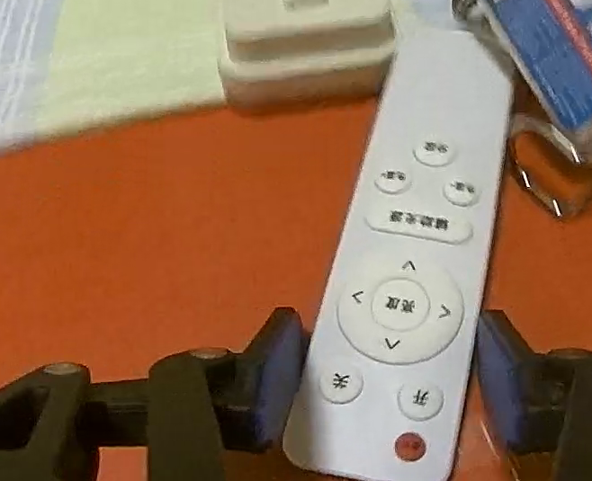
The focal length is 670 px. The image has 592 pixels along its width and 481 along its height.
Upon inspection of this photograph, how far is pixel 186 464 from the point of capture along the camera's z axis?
7.8 cm

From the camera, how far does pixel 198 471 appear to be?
0.077 metres

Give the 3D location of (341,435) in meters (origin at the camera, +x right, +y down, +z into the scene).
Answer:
(0.010, 0.046, 0.153)

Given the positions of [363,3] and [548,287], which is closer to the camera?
[548,287]

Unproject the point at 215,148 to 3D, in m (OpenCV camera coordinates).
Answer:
(-0.027, -0.030, 0.222)

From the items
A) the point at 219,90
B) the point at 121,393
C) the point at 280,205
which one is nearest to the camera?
the point at 121,393

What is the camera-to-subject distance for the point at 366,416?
0.153 m

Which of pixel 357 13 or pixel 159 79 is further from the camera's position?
pixel 159 79

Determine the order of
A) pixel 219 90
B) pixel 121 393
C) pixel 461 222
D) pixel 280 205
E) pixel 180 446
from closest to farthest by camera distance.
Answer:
1. pixel 180 446
2. pixel 121 393
3. pixel 461 222
4. pixel 280 205
5. pixel 219 90

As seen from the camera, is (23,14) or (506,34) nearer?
(506,34)

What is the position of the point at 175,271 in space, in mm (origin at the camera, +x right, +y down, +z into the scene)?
(-35, 10, 196)

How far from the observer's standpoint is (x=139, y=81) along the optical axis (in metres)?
0.242

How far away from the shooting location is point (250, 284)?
0.191 meters

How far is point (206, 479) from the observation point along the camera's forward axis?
0.246 ft

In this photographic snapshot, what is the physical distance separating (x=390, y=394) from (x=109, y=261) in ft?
0.314

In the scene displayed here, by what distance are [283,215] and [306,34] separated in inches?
2.34

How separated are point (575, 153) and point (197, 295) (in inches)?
4.61

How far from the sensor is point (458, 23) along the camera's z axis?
0.802ft

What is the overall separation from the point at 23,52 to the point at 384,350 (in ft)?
0.654

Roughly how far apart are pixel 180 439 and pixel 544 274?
0.130 meters

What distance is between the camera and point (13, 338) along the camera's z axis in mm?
187

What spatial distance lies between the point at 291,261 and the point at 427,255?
0.044 m

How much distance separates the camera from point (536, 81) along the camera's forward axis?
18.5 cm
